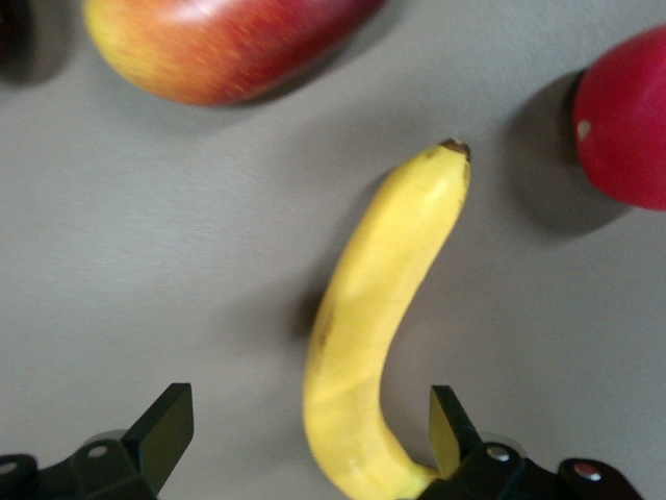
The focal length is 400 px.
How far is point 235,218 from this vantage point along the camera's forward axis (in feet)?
0.670

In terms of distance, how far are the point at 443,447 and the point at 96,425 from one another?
0.646 ft

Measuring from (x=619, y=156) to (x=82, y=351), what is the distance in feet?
0.885

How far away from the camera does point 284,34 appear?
0.474ft

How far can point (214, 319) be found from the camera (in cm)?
21.4

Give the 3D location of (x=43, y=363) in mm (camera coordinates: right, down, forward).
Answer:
(-159, 59, 217)

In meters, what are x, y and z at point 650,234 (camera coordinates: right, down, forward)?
(0.165, -0.010, 0.209)

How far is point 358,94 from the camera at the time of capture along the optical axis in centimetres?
19.4

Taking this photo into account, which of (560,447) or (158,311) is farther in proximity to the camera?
(560,447)

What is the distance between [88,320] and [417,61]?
0.213 meters

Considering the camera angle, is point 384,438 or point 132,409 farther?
point 132,409

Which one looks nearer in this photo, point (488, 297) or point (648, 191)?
point (648, 191)

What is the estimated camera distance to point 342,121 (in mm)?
196

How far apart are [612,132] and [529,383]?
13.9 cm

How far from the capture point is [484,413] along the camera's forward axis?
228mm

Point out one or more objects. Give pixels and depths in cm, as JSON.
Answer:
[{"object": "banana", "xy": [385, 292], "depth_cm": 17.5}]

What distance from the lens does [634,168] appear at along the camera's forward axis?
0.503 feet

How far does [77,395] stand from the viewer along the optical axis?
0.221m
